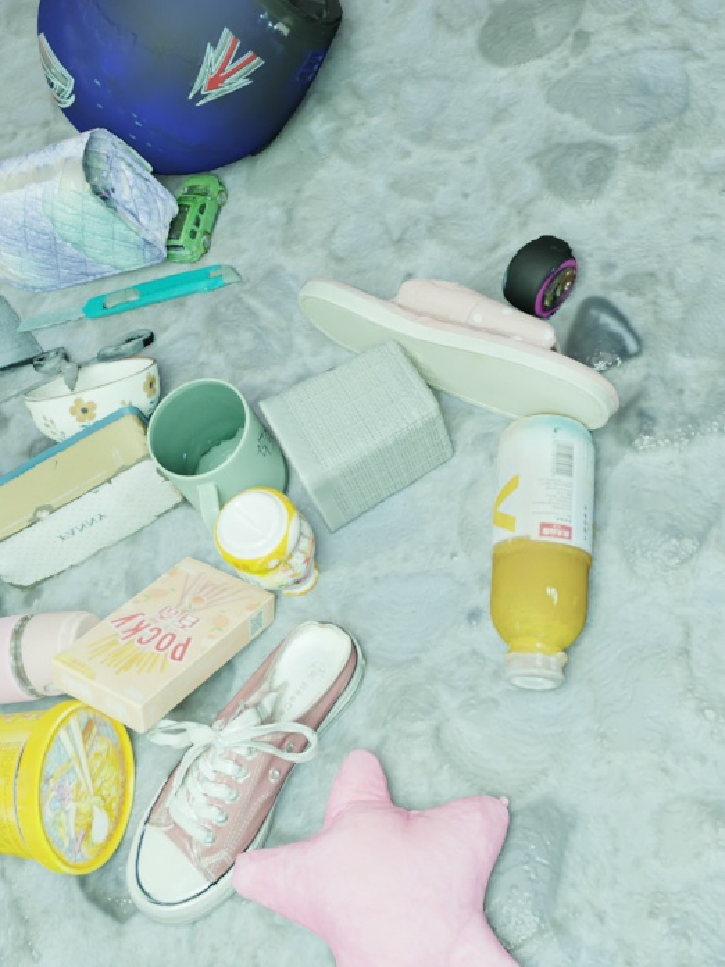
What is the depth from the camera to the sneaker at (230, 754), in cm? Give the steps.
Edge pixels: (320, 621), (142, 913)
True size across the line of sight ~ 23.5 cm
Apparent size = sqrt((320 - 142)**2 + (913 - 621)**2) = 342 px
Focal length ~ 1270 px
Distance from the camera = focal length * true size / apparent size = 1270 * 23.5 / 342 = 87.3 cm
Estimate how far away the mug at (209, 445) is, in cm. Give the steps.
Edge pixels: (203, 379), (283, 492)
True size across the line of sight ~ 10.5 cm
Apparent size = sqrt((283 - 203)**2 + (492 - 379)**2) = 138 px
Distance from the camera = focal length * true size / apparent size = 1270 * 10.5 / 138 = 96.6 cm
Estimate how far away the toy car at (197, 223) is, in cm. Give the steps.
Edge pixels: (204, 173), (190, 263)
True size across the line of sight ~ 8.2 cm
Apparent size = sqrt((204 - 190)**2 + (263 - 173)**2) = 91 px
Distance from the camera = focal length * true size / apparent size = 1270 * 8.2 / 91 = 114.4 cm
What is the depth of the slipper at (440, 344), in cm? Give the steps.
Edge pixels: (309, 281), (619, 409)
True size across the line of sight ~ 25.0 cm
Apparent size = sqrt((619 - 309)**2 + (409 - 281)**2) = 335 px
Distance from the camera = focal length * true size / apparent size = 1270 * 25.0 / 335 = 94.8 cm
